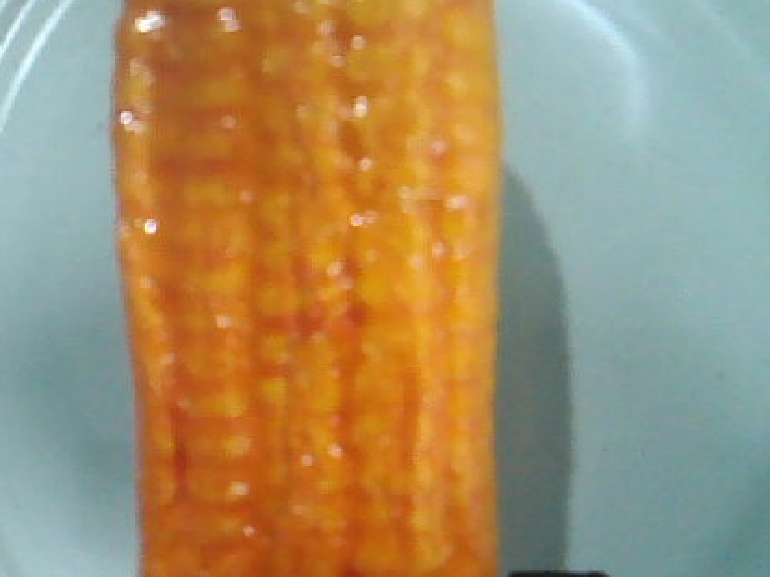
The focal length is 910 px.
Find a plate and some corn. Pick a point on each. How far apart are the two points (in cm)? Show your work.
Plate: at (707, 357), depth ~ 13.9 cm
Corn: at (307, 119), depth ~ 8.9 cm
Difference across the image ~ 6.4 cm
Depth difference = 13.9 - 8.9 = 5.0 cm
Straight-line distance = sqrt(difference across the image**2 + depth difference**2) = sqrt(6.4**2 + 5.0**2) = 8.1 cm
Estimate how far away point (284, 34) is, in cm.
8.9
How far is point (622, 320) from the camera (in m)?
0.14
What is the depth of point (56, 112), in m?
0.17
